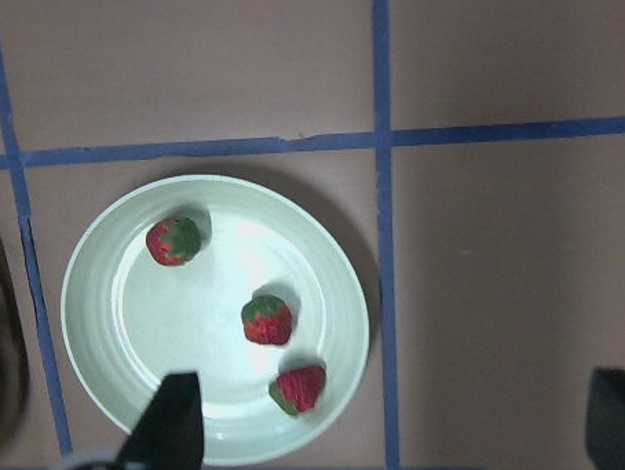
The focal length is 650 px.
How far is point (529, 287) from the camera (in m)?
0.402
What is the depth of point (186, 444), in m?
0.130
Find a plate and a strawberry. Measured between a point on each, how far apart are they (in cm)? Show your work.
Plate: pixel (141, 319), depth ≈ 42.7 cm
Strawberry: pixel (298, 387), depth ≈ 40.3 cm
Difference in the image plane ≈ 11.3 cm
Depth difference = 42.7 - 40.3 = 2.4 cm
Straight-line distance = √(difference in the image plane² + depth difference²) = √(11.3² + 2.4²) = 11.6 cm
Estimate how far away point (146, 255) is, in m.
0.415
